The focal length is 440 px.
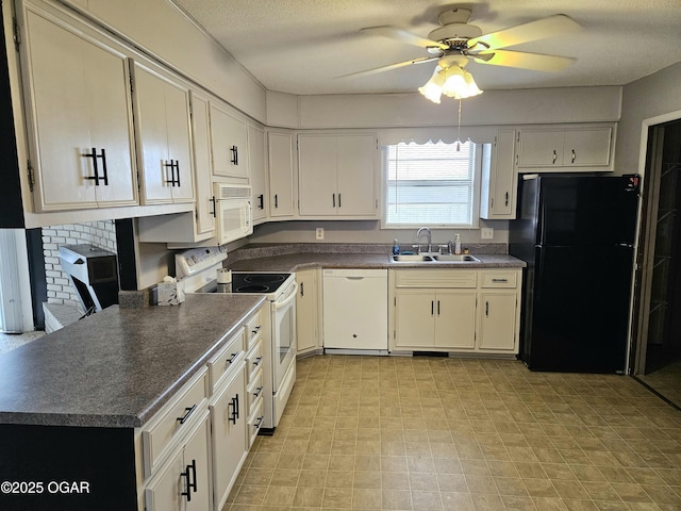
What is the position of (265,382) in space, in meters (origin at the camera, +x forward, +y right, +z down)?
(2.75, -0.47, 0.80)

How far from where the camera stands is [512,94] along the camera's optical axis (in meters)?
3.89

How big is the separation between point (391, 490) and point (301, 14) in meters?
2.48

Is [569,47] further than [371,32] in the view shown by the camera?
Yes

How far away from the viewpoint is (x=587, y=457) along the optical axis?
2492 mm

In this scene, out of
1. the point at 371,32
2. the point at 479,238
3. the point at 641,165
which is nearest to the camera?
the point at 371,32

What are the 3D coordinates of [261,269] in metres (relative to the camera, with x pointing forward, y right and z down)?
(3.57, -0.65, 0.12)

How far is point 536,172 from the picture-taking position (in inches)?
158

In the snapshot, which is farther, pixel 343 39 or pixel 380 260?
pixel 380 260

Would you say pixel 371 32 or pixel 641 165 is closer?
pixel 371 32

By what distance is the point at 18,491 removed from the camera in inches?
51.4

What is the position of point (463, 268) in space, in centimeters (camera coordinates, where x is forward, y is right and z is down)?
(384, 108, 12)

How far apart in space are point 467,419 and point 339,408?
2.85 feet

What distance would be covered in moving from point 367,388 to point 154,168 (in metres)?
2.28

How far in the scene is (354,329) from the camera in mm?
4008

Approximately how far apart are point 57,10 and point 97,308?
4.79 feet

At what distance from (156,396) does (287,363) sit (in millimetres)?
1920

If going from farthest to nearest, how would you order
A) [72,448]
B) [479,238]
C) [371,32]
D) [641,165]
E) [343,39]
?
[479,238]
[641,165]
[343,39]
[371,32]
[72,448]

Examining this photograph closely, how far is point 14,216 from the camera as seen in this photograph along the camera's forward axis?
4.00ft

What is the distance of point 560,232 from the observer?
3.53 meters

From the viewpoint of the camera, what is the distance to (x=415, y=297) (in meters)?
3.92

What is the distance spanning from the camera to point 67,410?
1257mm

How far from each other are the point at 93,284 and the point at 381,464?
71.5 inches
